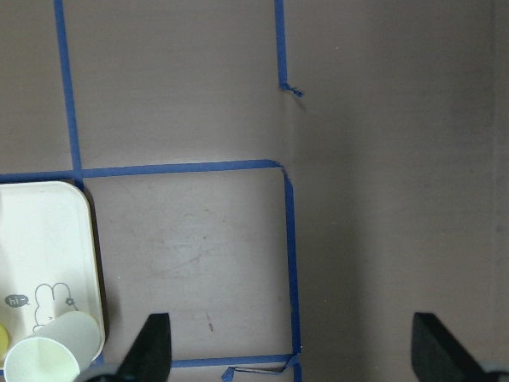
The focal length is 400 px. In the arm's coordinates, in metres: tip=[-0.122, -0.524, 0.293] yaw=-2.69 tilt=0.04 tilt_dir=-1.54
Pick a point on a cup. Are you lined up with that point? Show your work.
Cup: pixel (52, 355)
Going straight down, the gripper lands at: (272, 208)
Gap right in the image ≈ -0.263 m
Gap up in the image ≈ -0.169 m
Image right, in the arm's axes = (cos(yaw), sin(yaw)) = (cos(-2.69), sin(-2.69)) = (-0.900, -0.436)
Image up, in the arm's axes = (-sin(yaw), cos(yaw)) = (0.436, -0.900)
Move = gap right · image right + gap up · image up = -0.263 · (-0.900, -0.436) + (-0.169) · (0.436, -0.900) = (0.163, 0.267) m
Target = tip + move = (-0.122, -0.524) + (0.163, 0.267) = (0.041, -0.257) m
Length of the move = √(0.163² + 0.267²) = 0.313 m
Lined up (within 0.02 m)? 0.313 ≥ 0.02, so no
